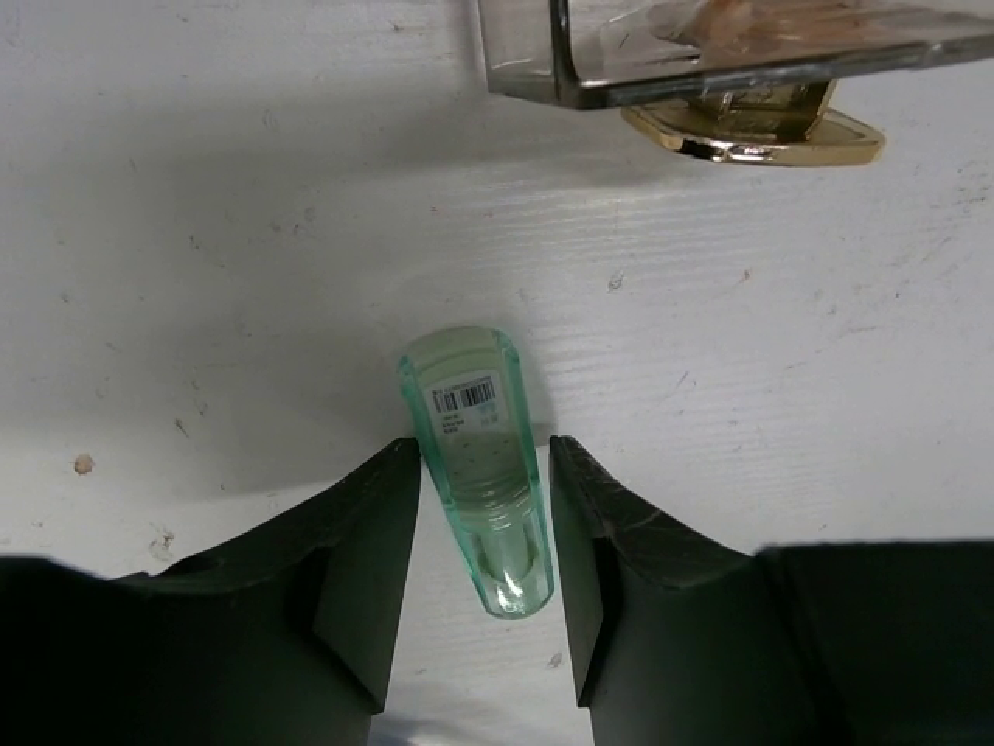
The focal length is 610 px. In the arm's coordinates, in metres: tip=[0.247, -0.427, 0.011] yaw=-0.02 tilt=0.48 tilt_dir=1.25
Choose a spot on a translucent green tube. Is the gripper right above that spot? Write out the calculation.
Translucent green tube: pixel (460, 373)
Going straight down, the gripper lands at: (477, 447)
Gap right in the picture ≈ -0.004 m
Gap up in the picture ≈ 0.024 m
Picture right, in the arm's axes = (cos(yaw), sin(yaw)) = (cos(-0.02), sin(-0.02)) = (1.000, -0.020)
Picture up, in the arm's axes = (-sin(yaw), cos(yaw)) = (0.020, 1.000)
Move = gap right × picture right + gap up × picture up = -0.004 × (1.000, -0.020) + 0.024 × (0.020, 1.000) = (-0.004, 0.024) m
Target = tip + move = (0.247, -0.427) + (-0.004, 0.024) = (0.243, -0.403) m
Length of the move = √((-0.004)² + 0.024²) = 0.024 m
Lined up (within 0.02 m)? 0.024 ≥ 0.02, so no
